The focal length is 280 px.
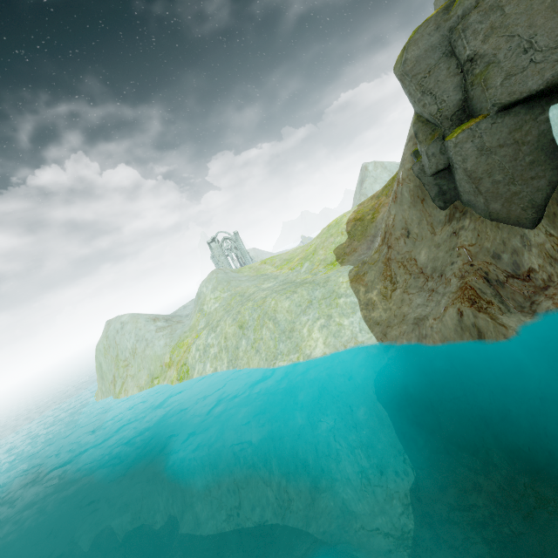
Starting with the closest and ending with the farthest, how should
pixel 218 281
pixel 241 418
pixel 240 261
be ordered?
pixel 241 418 < pixel 218 281 < pixel 240 261

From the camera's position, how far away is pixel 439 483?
11539mm

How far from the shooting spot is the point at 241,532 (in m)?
16.1

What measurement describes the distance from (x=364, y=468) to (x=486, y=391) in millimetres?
6442

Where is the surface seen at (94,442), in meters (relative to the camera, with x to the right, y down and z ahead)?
(-19.52, 17.30, 29.53)

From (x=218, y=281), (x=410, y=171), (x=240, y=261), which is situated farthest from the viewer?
(x=240, y=261)

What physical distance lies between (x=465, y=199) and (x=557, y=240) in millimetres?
4036

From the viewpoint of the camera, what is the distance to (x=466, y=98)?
12.2m

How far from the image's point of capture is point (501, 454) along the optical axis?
36.3 ft

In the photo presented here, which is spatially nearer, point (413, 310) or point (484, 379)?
point (484, 379)

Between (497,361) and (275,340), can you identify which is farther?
(275,340)

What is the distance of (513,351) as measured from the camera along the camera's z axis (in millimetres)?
10977

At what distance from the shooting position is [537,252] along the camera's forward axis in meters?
12.2

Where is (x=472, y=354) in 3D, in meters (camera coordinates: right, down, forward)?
(8.32, 3.25, 12.02)

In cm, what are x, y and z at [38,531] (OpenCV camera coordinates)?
(-2357, 2477, 2738)

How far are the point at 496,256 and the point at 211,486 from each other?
69.0ft

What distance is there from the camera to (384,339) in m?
15.4

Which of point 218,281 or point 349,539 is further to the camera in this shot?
point 218,281

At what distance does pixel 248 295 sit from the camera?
28.9 meters

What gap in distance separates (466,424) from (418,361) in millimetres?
3034

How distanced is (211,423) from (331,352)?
429 inches

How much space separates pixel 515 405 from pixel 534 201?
8.39 metres

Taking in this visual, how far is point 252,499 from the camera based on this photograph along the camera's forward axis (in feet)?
55.0
